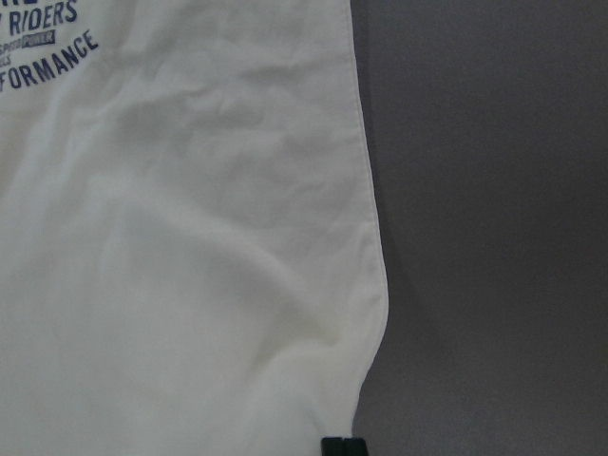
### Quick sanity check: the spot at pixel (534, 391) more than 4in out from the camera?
Yep.

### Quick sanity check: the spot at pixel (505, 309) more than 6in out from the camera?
Yep.

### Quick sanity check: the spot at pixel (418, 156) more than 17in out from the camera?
Nope.

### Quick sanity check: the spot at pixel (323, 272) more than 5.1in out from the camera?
Yep.

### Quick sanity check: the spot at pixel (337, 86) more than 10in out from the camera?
Nope.

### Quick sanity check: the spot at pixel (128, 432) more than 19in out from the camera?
Nope.

